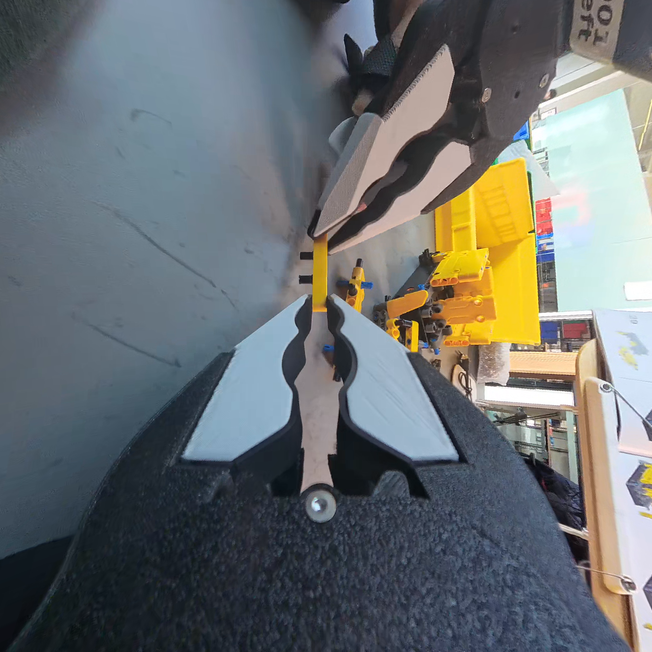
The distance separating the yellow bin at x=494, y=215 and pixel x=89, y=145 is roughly 507 millimetres.
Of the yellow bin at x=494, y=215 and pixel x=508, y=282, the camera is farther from pixel x=508, y=282.
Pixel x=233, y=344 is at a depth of 130 millimetres.
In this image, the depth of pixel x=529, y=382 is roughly 2221 millimetres.
